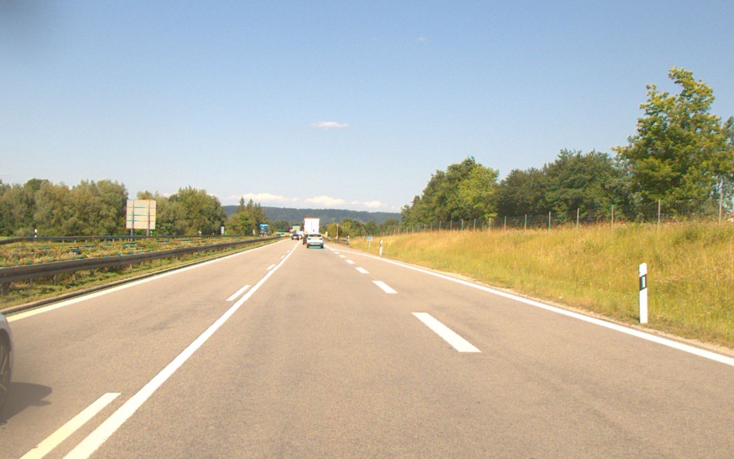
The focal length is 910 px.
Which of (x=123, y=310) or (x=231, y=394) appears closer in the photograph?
(x=231, y=394)

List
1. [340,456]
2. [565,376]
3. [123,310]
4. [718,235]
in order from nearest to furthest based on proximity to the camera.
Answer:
1. [340,456]
2. [565,376]
3. [123,310]
4. [718,235]

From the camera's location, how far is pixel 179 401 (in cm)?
821

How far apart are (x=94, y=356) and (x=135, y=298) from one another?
32.3ft

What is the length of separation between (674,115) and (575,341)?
27.7 m

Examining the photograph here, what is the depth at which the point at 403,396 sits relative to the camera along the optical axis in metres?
8.64

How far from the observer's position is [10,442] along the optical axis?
6.62 m

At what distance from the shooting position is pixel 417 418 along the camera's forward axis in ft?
25.0

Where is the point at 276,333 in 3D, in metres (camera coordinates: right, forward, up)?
(-1.39, 13.83, -1.51)

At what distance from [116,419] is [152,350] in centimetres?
437

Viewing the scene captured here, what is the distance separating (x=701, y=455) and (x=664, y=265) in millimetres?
21386

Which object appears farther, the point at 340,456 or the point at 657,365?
the point at 657,365

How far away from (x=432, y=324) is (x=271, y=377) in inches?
235

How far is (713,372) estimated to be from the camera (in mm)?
10542

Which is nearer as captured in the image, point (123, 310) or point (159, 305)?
point (123, 310)

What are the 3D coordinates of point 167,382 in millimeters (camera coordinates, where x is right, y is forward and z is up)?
(-2056, 9302, -1505)

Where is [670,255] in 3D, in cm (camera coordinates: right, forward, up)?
(897, 2719, -73)

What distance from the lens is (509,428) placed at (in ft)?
24.2

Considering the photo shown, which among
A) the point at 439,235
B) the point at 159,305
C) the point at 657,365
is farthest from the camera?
the point at 439,235

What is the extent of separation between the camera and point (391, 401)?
8411 mm

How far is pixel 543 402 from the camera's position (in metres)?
8.41

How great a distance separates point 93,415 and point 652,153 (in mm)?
38279

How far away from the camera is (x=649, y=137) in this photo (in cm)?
4071
